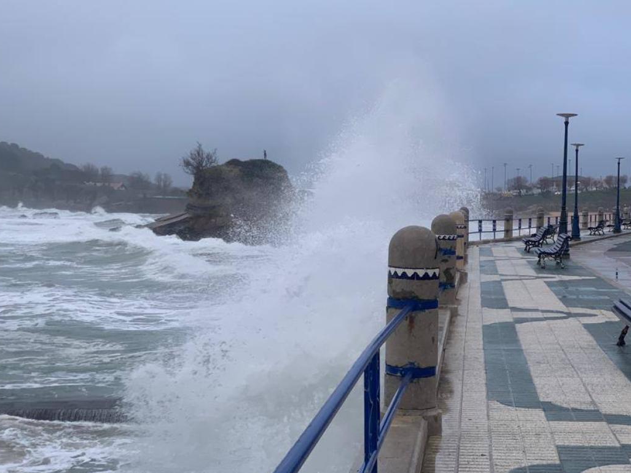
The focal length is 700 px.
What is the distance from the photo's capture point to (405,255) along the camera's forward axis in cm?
480

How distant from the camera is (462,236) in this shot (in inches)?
643

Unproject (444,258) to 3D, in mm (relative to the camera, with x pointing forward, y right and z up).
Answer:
(10128, 1869, -325)

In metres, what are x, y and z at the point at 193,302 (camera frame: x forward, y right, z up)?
(20.49, -3.52, -1.91)

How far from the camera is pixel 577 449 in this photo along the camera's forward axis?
486 cm

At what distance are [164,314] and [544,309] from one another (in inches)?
403

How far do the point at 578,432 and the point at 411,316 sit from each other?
1.65m

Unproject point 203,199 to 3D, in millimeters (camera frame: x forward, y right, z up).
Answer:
(71250, -11322, 3748)

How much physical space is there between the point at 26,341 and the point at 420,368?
11.8 m

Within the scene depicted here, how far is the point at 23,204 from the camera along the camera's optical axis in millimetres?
4654

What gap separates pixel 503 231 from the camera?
3179 centimetres

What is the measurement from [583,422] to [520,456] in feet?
3.24

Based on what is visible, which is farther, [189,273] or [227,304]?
[189,273]

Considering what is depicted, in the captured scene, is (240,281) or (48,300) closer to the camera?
(48,300)

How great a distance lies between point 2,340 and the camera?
14.5 meters

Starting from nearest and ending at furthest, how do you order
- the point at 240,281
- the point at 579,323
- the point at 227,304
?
the point at 579,323, the point at 227,304, the point at 240,281

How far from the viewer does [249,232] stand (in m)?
64.2

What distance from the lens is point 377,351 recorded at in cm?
332

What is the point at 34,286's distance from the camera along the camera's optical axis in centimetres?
2444

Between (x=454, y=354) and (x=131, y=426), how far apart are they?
4.16 metres

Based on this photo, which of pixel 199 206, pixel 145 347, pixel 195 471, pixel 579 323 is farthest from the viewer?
pixel 199 206

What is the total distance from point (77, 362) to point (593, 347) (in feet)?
28.8

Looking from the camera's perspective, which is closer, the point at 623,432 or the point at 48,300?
the point at 623,432
